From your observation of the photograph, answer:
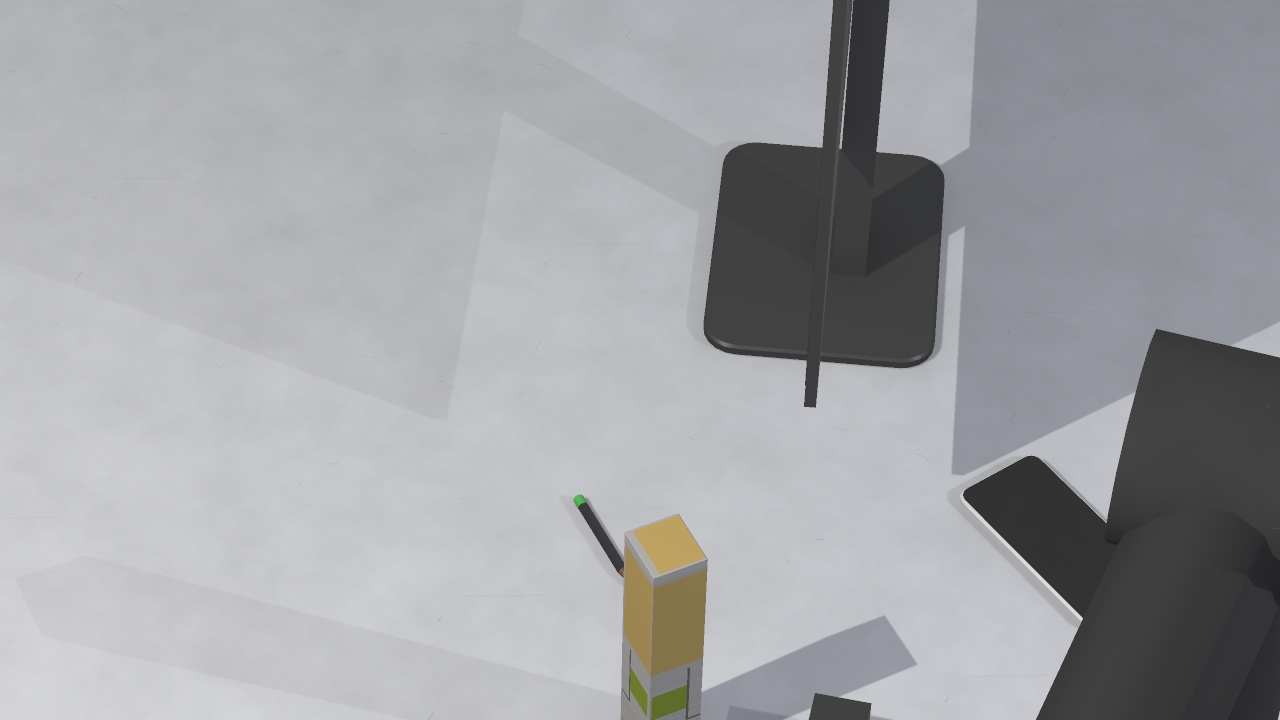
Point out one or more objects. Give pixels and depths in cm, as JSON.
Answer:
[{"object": "monitor", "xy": [865, 237], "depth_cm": 265.7}]

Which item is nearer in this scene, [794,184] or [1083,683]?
[1083,683]

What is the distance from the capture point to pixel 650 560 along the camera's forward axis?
224.6 centimetres

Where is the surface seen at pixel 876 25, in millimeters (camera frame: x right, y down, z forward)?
(164, -232, 2507)

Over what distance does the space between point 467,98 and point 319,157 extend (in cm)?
13.1

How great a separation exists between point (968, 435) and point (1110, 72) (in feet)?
1.351

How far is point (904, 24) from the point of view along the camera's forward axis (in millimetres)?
2896

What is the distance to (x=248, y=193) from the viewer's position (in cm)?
275.1

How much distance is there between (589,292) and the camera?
268.5 cm

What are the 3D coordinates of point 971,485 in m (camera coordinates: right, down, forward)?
(0.234, 0.088, 2.550)

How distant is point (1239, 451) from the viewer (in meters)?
1.677

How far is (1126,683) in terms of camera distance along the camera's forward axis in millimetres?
1672

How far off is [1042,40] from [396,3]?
518mm

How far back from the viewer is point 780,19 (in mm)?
2897

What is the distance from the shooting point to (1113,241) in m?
2.731

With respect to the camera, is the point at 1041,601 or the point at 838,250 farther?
the point at 838,250

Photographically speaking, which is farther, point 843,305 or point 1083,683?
point 843,305

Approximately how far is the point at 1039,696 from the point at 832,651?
0.468 feet
